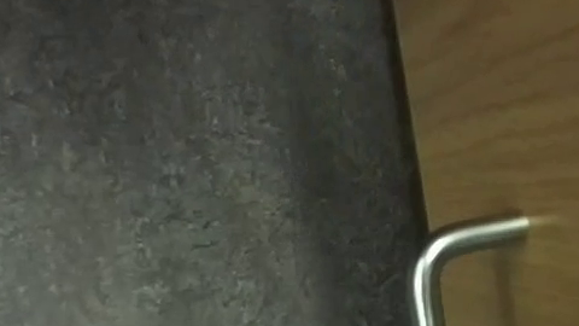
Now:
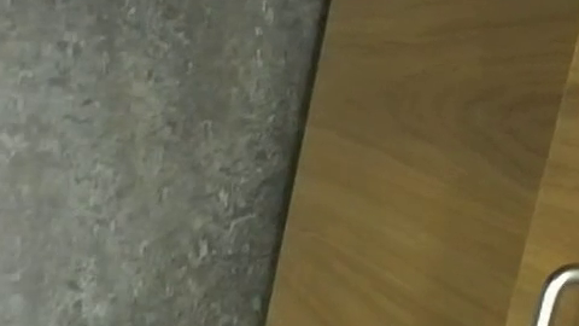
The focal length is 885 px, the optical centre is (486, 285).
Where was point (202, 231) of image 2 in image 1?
[355, 308]
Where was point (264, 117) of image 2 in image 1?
[374, 174]
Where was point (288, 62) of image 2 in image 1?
[376, 111]
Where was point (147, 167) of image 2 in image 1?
[284, 266]
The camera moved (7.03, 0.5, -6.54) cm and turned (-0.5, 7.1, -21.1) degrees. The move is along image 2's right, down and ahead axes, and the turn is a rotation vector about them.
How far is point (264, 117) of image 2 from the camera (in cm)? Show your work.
Match in image 1: (374, 174)
Lens distortion: small
Corrected for the turn = (374, 174) rotated by (0.5, -7.1, 21.1) degrees = (313, 110)
Parallax in x = 313 - 264 = 49 px
Pixels from centre = 313 - 486 = -173 px
Depth = (focal length * move right - pixels from centre * move ahead) / parallax = (885 * 7.03 - (-173) * (-6.54)) / 49 = (6221.55 - 1131.42) / 49 = 5090.13 / 49 = 103.9 cm
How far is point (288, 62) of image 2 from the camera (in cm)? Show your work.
Match in image 1: (376, 111)
Lens distortion: small
Corrected for the turn = (376, 111) rotated by (0.5, -7.1, 21.1) degrees = (338, 51)
Parallax in x = 338 - 288 = 50 px
Pixels from centre = 338 - 486 = -148 px
Depth = (focal length * move right - pixels from centre * move ahead) / parallax = (885 * 7.03 - (-148) * (-6.54)) / 50 = (6221.55 - 967.92) / 50 = 5253.63 / 50 = 105.1 cm
